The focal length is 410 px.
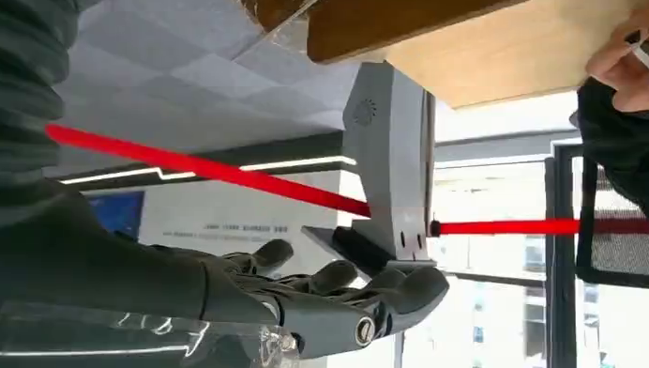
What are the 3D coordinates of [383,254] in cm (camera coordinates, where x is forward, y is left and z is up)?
(121.5, -17.6, -21.2)

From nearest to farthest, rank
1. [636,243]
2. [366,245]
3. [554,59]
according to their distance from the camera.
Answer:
[554,59] < [636,243] < [366,245]

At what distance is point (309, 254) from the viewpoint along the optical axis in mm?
3443

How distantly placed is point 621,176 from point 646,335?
305.7 cm

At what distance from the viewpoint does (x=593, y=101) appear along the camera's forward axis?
47.8 cm

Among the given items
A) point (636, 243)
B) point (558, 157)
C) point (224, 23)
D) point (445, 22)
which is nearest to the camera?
point (445, 22)

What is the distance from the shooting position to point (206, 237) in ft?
14.41

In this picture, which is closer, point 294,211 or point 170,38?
point 170,38

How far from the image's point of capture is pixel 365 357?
355.1 cm

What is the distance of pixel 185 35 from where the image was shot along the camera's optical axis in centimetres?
199.1

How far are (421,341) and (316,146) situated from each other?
205.8cm

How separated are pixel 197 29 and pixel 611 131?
1864 mm

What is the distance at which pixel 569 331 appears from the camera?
2.95 meters

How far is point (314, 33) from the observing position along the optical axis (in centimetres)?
16.4

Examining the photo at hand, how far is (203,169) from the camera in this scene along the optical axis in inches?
34.88

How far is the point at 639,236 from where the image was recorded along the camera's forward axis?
0.84 meters

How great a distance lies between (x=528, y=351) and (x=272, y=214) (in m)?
2.45

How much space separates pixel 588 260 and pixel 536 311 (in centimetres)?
276.8

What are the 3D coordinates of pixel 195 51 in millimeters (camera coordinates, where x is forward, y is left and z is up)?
(2163, 686, 708)

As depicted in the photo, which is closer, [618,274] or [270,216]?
[618,274]

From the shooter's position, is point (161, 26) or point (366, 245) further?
point (161, 26)

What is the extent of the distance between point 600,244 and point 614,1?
2.276 ft

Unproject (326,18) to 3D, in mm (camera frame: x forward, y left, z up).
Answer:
(162, -1, 66)
